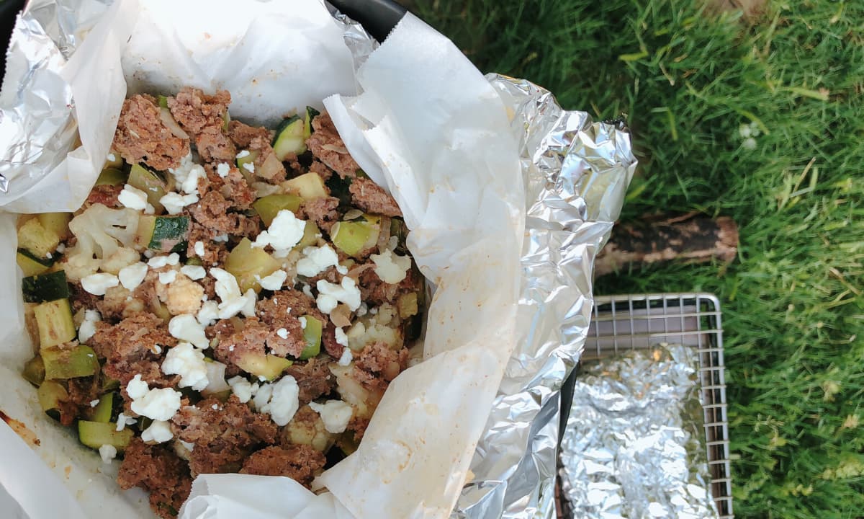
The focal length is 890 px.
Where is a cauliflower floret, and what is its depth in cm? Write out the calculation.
Position in the image: (99, 238)
Endpoints: (65, 274), (128, 208)
Span in the image = √((128 - 65)² + (274 - 208)²) = 91 px
Physical span ≈ 4.8 cm
Distance = focal length · physical span / span in the image = 890 · 4.8 / 91 = 46.9 cm
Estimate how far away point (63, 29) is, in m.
0.44
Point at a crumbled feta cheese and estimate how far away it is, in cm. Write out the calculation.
Position in the image: (152, 399)
Endpoints: (126, 388), (176, 410)
Span in the image = √((176 - 126)² + (410 - 388)²) = 55 px
Physical span ≈ 2.8 cm
Distance = focal length · physical span / span in the image = 890 · 2.8 / 55 = 45.3 cm
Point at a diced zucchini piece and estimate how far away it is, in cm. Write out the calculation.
Position in the image: (69, 362)
Endpoints: (43, 362), (99, 362)
Span in the image = 99 - 43 = 56 px
Physical span ≈ 2.9 cm
Distance = focal length · physical span / span in the image = 890 · 2.9 / 56 = 46.1 cm
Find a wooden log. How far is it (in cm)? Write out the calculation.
Position in the image: (669, 242)
Endpoints: (601, 251), (736, 232)
Span in the image = √((736 - 601)² + (251 - 232)²) = 136 px
Physical span ≈ 10.1 cm
Distance = focal length · physical span / span in the image = 890 · 10.1 / 136 = 66.1 cm
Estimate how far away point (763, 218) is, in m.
0.68
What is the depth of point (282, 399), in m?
0.47
